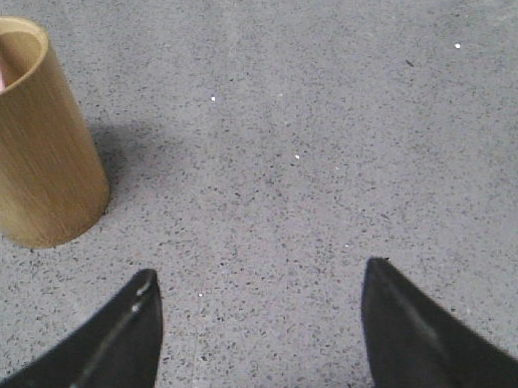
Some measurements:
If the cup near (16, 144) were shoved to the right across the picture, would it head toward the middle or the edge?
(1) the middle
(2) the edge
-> 1
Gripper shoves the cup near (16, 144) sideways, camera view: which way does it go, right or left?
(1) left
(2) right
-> 1
